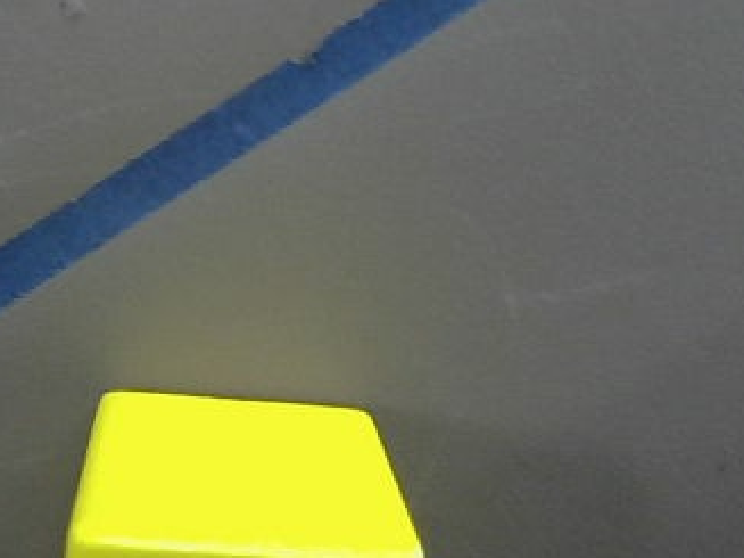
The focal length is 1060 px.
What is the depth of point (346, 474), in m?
0.167
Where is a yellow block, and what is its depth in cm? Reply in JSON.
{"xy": [244, 540], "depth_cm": 14.7}
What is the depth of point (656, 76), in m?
0.188
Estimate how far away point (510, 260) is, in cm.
19.2
